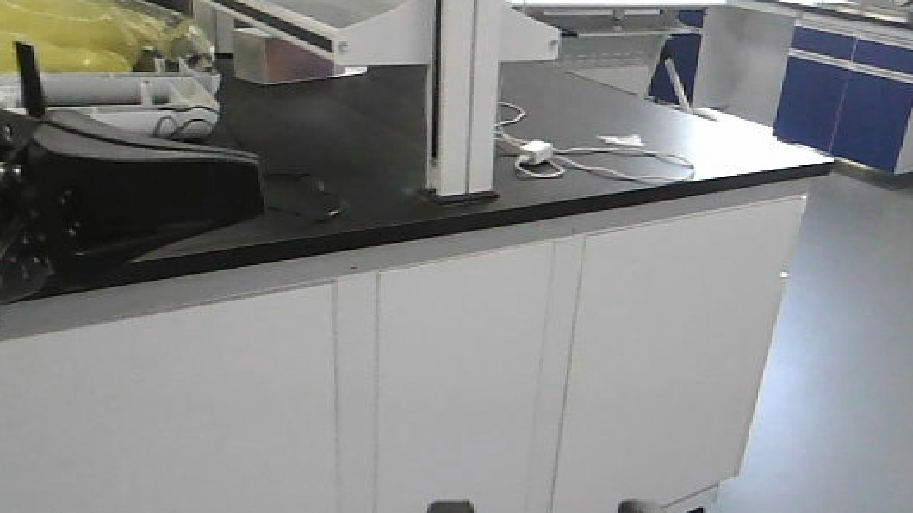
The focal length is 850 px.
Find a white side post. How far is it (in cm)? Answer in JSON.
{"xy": [450, 121], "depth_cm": 110.1}
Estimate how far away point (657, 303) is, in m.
1.433
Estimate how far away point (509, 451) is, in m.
1.382
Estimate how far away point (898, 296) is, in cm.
307.0
